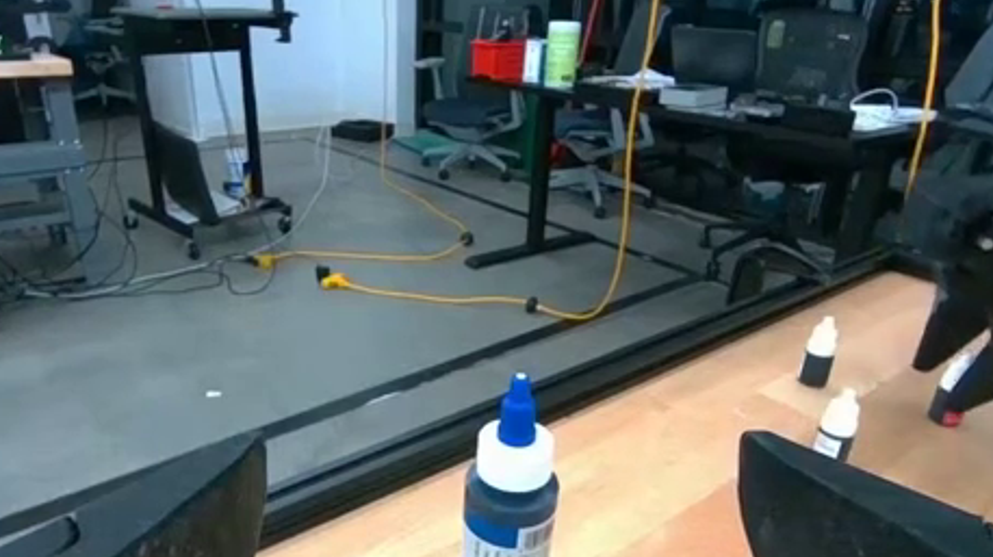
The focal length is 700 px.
Question: How much reach is still needed along the approach axis to get level with the blue-capped bottle at (510,482), in centimeters? Leave out the unit.
Answer: 11.7

Question: Sighting down the gripper, is the blue-capped bottle at (510,482) within 3.8 centimeters of that line? (Y/N)
Answer: N.

